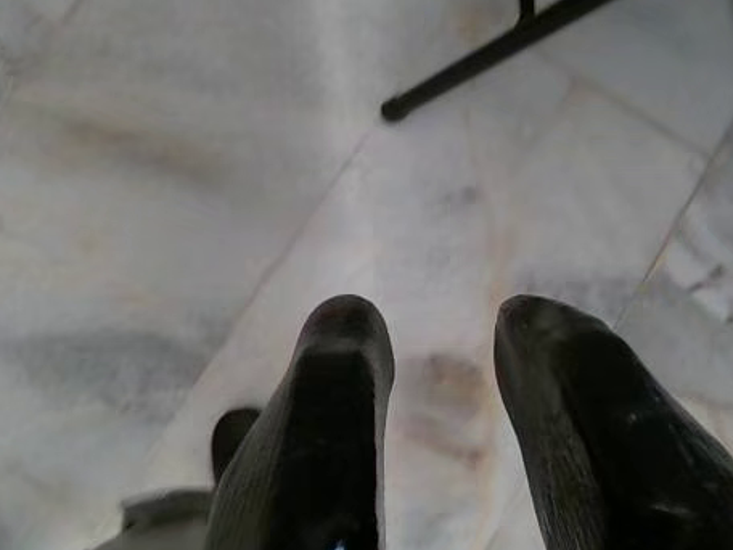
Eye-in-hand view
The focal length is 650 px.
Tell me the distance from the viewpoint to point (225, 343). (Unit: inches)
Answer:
25.2
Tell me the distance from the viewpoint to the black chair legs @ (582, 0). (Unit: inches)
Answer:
18.3
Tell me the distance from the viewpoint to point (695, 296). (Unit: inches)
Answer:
26.6
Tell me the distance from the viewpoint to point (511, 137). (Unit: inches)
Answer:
26.7
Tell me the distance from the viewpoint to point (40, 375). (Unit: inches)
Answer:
24.7
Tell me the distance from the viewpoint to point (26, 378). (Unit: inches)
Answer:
24.6
